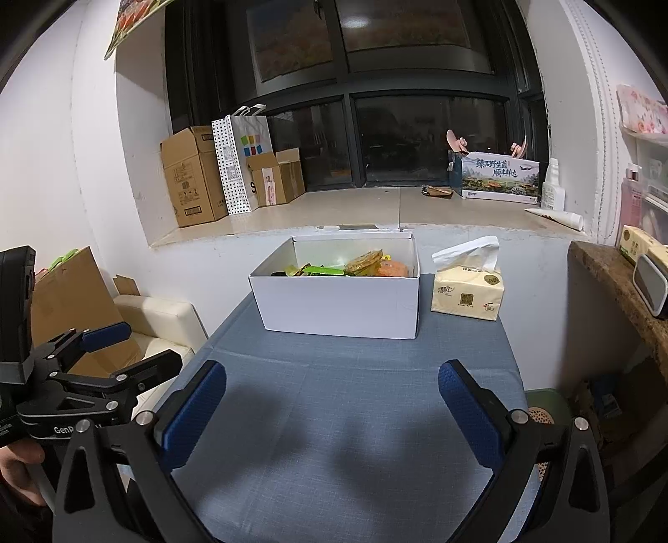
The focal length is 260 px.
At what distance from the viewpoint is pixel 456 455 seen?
22.9cm

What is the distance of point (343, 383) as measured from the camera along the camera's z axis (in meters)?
0.36

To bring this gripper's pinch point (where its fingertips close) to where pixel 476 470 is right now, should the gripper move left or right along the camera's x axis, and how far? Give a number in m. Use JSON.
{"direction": "right", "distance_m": 0.167}

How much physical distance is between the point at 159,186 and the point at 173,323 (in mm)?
570

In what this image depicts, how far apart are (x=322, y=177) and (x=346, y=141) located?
0.20 meters

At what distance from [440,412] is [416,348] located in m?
0.13

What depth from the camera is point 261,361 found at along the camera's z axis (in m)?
0.42

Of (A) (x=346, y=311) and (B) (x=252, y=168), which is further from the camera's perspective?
(B) (x=252, y=168)

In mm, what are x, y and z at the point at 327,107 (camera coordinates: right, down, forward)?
(-7, -784, 909)

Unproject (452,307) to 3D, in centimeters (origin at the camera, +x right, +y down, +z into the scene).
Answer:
(23.0, 3.5, 43.8)

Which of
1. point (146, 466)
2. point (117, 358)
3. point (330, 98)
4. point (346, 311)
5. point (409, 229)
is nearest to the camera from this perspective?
point (146, 466)

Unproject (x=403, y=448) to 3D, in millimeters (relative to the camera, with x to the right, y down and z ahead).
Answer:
(88, 191, 255)

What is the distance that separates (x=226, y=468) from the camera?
24.9 cm

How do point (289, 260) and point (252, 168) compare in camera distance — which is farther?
point (252, 168)

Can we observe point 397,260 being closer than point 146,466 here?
No

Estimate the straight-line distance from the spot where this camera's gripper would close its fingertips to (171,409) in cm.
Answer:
8.2

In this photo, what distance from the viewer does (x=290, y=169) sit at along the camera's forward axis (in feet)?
3.11

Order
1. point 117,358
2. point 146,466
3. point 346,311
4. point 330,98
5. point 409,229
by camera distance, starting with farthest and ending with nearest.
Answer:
point 330,98
point 117,358
point 409,229
point 346,311
point 146,466

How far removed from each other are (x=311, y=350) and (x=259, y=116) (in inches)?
40.54

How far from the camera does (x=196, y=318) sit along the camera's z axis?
3.029 ft

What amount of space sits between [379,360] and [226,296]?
0.62m

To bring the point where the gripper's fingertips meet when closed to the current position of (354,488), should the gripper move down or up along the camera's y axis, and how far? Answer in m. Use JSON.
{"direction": "down", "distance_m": 0.184}

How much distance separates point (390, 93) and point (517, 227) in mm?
751

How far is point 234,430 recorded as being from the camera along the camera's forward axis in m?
0.30

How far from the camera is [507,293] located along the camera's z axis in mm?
548

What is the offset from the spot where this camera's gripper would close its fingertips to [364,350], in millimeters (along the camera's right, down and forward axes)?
(58, 65, 285)

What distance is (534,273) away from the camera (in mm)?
498
